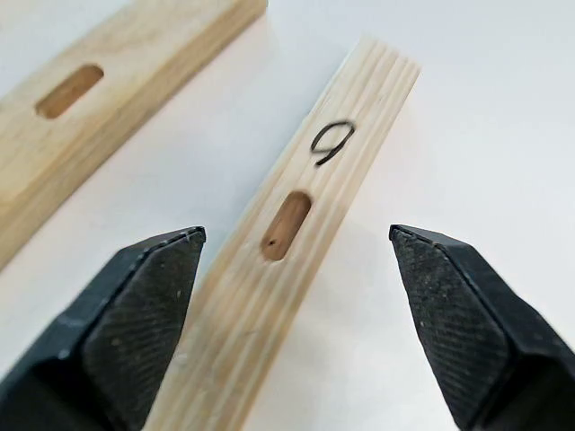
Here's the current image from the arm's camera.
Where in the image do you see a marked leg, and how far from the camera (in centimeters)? (360,99), 13.9 centimetres
